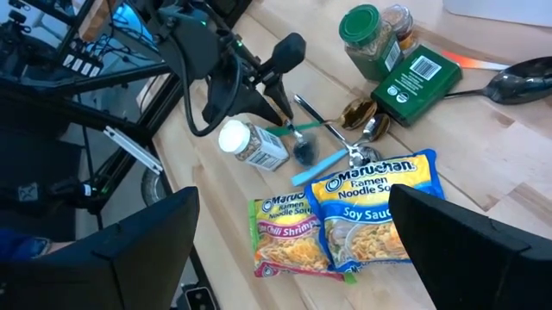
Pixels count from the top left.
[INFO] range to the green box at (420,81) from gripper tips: 0.276 metres
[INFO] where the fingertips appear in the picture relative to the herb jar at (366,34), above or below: Below
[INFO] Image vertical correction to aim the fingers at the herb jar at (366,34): Up
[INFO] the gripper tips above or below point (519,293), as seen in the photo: Above
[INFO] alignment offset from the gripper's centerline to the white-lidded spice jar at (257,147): 0.034 metres to the left, 0.070 metres down
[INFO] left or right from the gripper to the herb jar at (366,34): Right
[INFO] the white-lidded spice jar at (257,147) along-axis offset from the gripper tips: 0.259 metres
